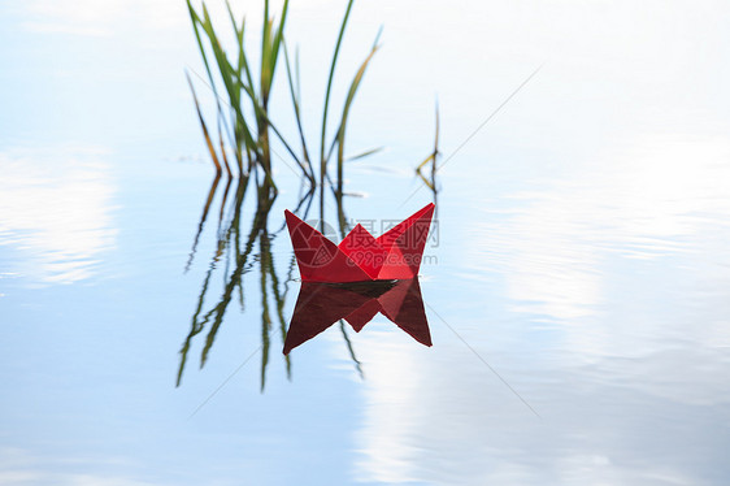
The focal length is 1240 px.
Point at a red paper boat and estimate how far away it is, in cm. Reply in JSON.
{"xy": [360, 251], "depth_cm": 163.4}
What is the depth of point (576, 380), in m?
1.358
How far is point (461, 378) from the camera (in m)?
1.358
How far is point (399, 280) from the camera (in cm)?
167.7
